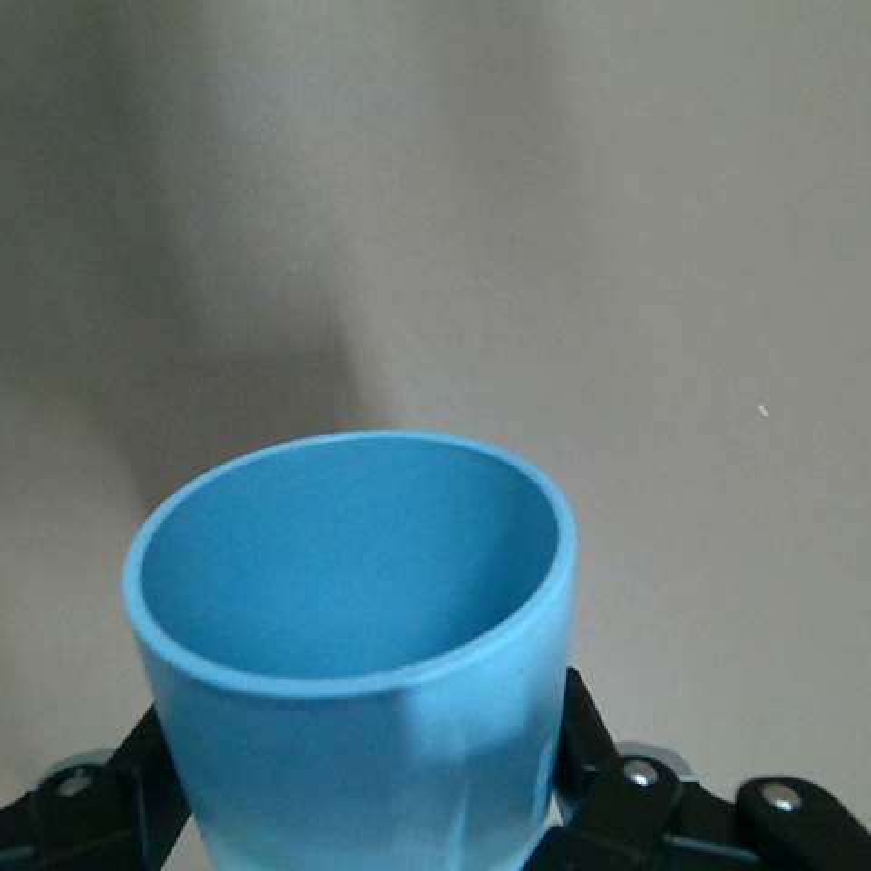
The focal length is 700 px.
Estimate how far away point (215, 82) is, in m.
0.220
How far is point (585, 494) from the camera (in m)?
0.254
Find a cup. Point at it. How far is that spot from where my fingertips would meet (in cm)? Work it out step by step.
Where the fingertips would meet: at (379, 693), depth ≈ 16.4 cm
Cup: at (345, 599), depth ≈ 16.6 cm
Ahead = object depth - fingertip depth = 16.6 - 16.4 = 0.2 cm
Right of the fingertips ≈ -0.8 cm
Down from the fingertips ≈ -2.2 cm
Straight-line distance = sqrt(ahead^2 + right^2 + down^2) = sqrt(0.2^2 + (-0.8)^2 + (-2.2)^2) = 2.3 cm
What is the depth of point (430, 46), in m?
0.231
